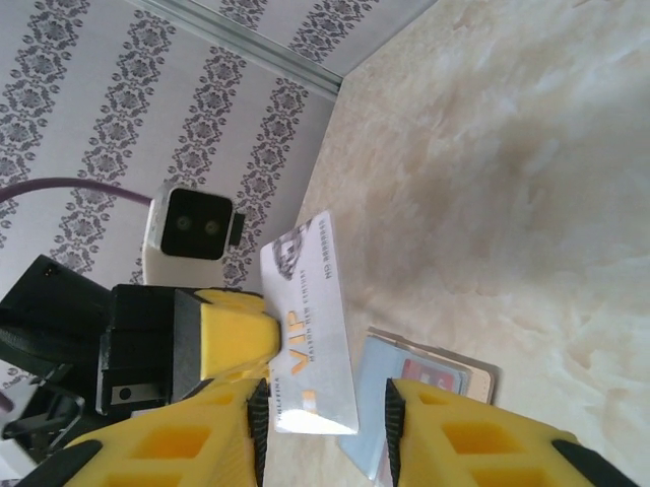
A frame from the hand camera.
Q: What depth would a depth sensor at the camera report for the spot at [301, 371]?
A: 16.5 cm
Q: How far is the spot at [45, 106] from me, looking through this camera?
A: 65.7 cm
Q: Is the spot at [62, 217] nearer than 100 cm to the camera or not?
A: yes
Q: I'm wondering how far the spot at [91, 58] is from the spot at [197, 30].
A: 18.7 cm
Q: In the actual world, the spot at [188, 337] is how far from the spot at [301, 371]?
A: 6.2 cm
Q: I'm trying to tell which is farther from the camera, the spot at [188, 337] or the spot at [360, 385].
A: the spot at [360, 385]
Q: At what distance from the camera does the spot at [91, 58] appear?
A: 67.5 cm
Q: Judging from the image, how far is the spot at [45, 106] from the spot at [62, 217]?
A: 18.6 cm
